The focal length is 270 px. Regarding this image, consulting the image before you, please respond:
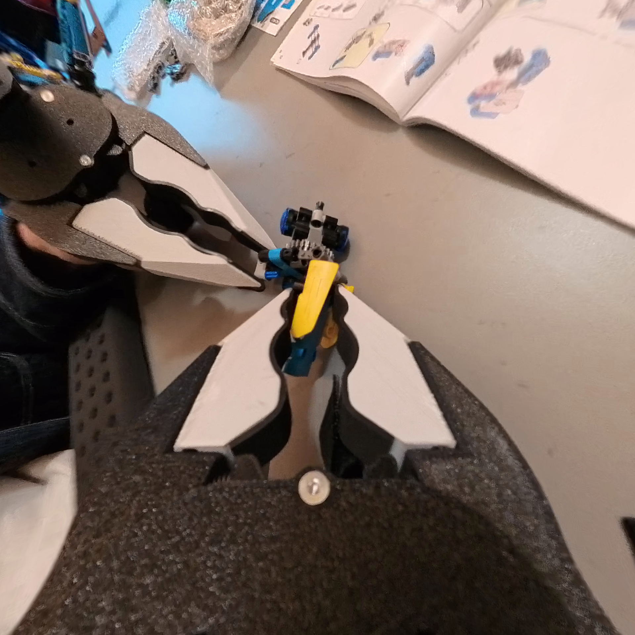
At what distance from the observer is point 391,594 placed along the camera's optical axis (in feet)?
0.129

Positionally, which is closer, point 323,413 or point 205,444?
point 205,444

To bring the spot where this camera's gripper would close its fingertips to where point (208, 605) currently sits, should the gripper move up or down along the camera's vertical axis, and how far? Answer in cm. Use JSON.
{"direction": "down", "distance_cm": 5.7}

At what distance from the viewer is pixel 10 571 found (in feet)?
0.777

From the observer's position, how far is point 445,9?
0.150m

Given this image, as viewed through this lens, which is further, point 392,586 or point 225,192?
point 225,192

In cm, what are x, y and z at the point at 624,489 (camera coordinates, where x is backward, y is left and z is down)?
(-9.0, -10.4, 5.8)

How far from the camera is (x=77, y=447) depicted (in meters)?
0.230

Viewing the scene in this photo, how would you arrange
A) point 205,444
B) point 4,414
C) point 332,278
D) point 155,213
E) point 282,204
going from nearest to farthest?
1. point 205,444
2. point 332,278
3. point 155,213
4. point 282,204
5. point 4,414

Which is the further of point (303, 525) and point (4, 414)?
point (4, 414)

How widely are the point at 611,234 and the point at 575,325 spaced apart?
40mm

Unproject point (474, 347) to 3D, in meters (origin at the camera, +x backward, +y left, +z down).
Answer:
(-0.122, -0.072, 0.014)

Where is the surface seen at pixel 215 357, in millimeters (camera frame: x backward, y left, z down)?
(-88, 34, 13)

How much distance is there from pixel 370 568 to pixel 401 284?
0.125 meters

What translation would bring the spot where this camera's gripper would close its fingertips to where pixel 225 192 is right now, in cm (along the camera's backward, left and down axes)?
(-0.2, 5.2, -5.7)

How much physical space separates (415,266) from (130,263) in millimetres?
152

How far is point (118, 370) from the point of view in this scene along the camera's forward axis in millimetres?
230

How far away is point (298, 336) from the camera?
0.123 metres

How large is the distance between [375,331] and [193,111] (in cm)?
37.9

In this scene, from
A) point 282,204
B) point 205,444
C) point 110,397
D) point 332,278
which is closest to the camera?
point 205,444

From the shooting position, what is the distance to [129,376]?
0.229 meters

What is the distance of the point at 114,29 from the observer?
2.075 ft

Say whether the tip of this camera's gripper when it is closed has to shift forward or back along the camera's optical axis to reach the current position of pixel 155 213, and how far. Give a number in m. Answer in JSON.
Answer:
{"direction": "forward", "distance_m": 0.028}

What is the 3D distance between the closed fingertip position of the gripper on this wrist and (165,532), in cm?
12.1

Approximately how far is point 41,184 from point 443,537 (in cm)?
21.6

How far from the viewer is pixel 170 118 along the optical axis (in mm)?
353

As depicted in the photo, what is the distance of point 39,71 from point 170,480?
53.7 cm
